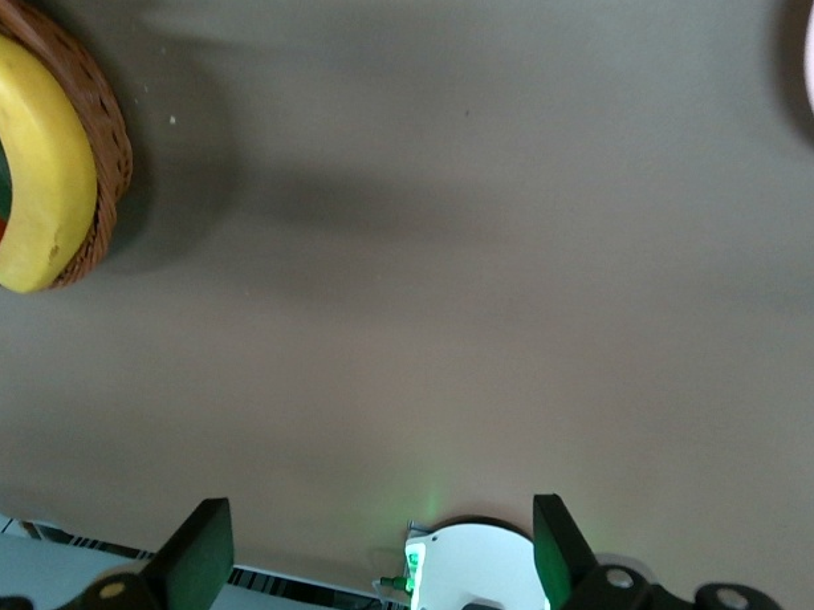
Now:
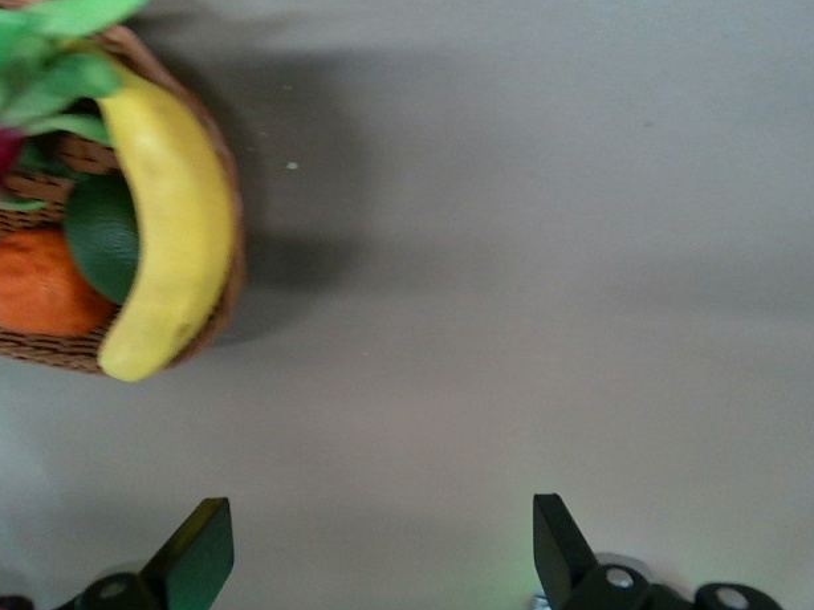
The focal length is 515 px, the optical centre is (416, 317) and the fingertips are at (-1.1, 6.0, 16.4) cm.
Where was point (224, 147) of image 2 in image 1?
[109, 99]
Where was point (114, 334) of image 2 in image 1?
[0, 251]
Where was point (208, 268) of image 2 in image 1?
[69, 199]
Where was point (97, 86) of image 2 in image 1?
out of view
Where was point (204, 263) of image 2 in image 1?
[64, 195]
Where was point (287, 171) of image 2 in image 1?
[169, 123]
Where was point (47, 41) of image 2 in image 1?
out of view
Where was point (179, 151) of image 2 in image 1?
[26, 99]
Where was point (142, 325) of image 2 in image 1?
[21, 245]
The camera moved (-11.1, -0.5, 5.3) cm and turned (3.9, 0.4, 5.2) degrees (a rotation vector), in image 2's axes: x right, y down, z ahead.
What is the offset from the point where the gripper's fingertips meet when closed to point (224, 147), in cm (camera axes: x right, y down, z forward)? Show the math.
In image 1: (109, 99)
Lens distortion: small
With the camera's turn undone = (109, 99) rotated by (-3.9, -0.4, -5.2) degrees = (95, 166)
Parallax in x = 95 - 224 = -129 px
Pixels from centre = 95 - 416 = -321 px
Depth = (focal length * move right - pixels from centre * move ahead) / parallax = (515 * (-11.1) - (-321) * 5.3) / (-129) = (-5716.5 - (-1701.3)) / (-129) = -4015.2 / (-129) = 31.1 cm
Right of the camera = (x - centre x) * depth / focal length = (224 - 416) * 31.1 / 515 = -11.6 cm
Down from the camera = (y - centre y) * depth / focal length = (147 - 317) * 31.1 / 515 = -10.3 cm
Offset = (right, down, depth) - fingertips = (-11.6, -10.3, 31.1) - (-1.1, 6.0, 16.4) = (-10.5, -16.3, 14.7) cm
Between the fingers? no
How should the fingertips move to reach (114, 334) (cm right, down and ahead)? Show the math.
In image 1: (0, 251)
Lens distortion: small
With the camera's turn undone = (0, 251) rotated by (-3.9, -0.4, -5.2) degrees = (-7, 324)
Parallax in x = -7 - 114 = -121 px
Pixels from centre = -7 - 416 = -423 px
Depth = (focal length * move right - pixels from centre * move ahead) / parallax = (515 * (-11.1) - (-423) * 5.3) / (-121) = (-5716.5 - (-2241.9)) / (-121) = -3474.6 / (-121) = 28.7 cm
Right of the camera ~ -17.0 cm
Down from the camera ~ 1.0 cm
Offset = (right, down, depth) - fingertips = (-17.0, 1.0, 28.7) - (-1.1, 6.0, 16.4) = (-15.9, -5.0, 12.3) cm
Between the fingers? no
